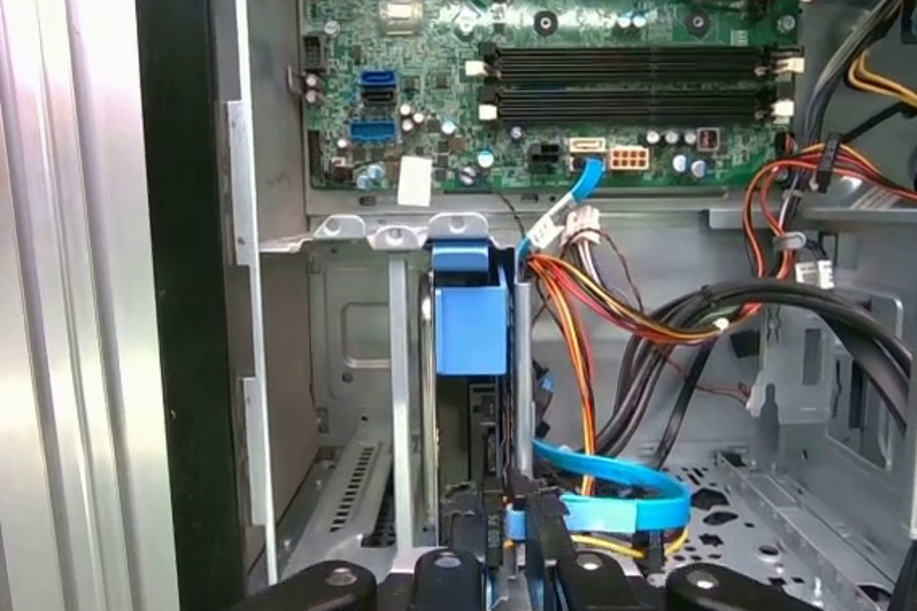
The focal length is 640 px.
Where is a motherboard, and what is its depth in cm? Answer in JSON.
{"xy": [503, 34], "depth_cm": 32.5}
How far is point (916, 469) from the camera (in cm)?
19.4
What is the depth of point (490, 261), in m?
0.200
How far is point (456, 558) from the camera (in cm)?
11.4
